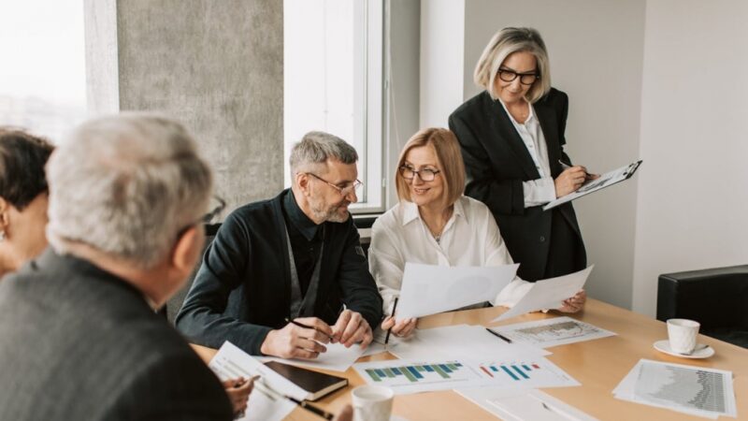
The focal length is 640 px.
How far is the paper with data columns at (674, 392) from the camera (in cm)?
143.9
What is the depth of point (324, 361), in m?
1.57
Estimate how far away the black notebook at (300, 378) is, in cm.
138.9
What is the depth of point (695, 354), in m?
1.68
